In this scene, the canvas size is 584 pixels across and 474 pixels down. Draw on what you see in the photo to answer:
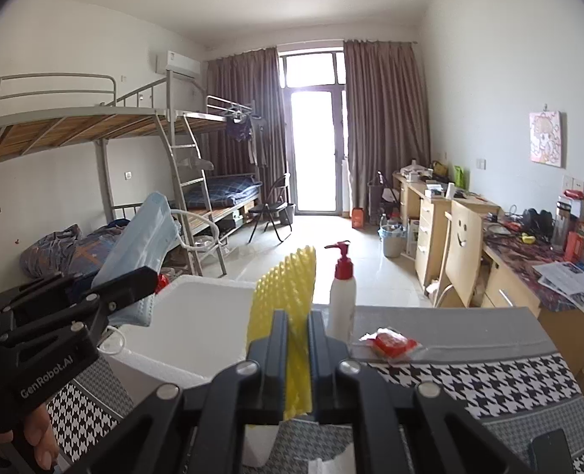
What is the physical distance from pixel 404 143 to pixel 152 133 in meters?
3.296

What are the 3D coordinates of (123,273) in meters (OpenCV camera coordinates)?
(-0.104, 0.021, 0.135)

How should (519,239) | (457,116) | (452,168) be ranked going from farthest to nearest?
(452,168), (457,116), (519,239)

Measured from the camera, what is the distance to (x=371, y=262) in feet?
7.998

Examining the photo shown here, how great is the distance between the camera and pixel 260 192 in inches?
150.65

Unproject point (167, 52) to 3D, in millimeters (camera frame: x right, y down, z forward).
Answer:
(-1631, -2442, 2479)

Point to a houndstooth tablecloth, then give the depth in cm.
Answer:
[487,382], 27.6 cm

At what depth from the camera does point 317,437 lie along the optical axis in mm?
255

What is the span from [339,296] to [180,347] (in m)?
0.236

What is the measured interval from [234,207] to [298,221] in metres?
1.091

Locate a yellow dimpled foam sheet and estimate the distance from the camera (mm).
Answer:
(286,289), 141 mm

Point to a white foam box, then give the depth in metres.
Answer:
(212,284), 0.328 metres

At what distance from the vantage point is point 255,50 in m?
3.280

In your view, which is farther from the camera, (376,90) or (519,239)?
(376,90)

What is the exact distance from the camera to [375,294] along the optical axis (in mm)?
1919

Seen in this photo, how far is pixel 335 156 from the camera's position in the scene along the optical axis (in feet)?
12.189

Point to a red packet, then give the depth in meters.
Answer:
(390, 342), 0.384 meters

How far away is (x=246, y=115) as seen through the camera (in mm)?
2852

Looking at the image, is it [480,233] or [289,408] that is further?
[480,233]

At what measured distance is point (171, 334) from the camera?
0.303 m

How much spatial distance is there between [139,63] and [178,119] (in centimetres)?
149.1
